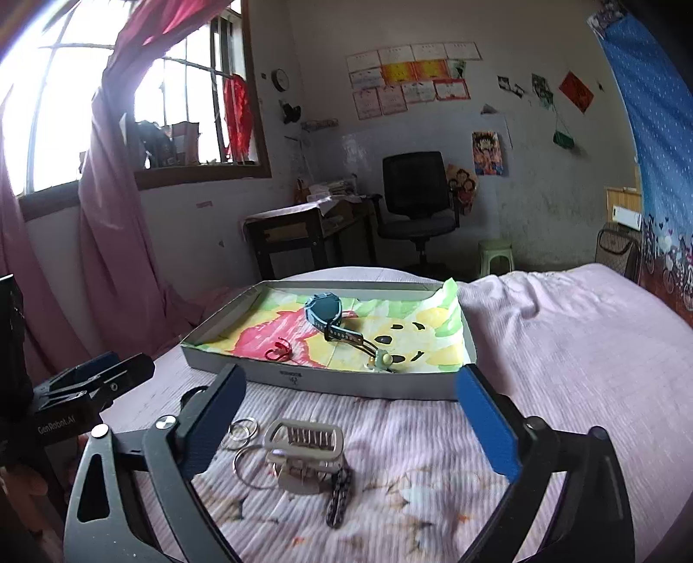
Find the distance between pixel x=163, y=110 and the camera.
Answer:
Roughly 75.4cm.
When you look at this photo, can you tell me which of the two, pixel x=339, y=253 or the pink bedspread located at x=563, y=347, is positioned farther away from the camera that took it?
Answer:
Pixel x=339, y=253.
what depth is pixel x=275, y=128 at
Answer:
Roughly 147.4cm.
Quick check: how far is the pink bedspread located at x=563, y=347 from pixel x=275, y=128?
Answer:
Roughly 184.3cm.
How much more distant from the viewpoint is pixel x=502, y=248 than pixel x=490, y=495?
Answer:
Roughly 145.9cm.
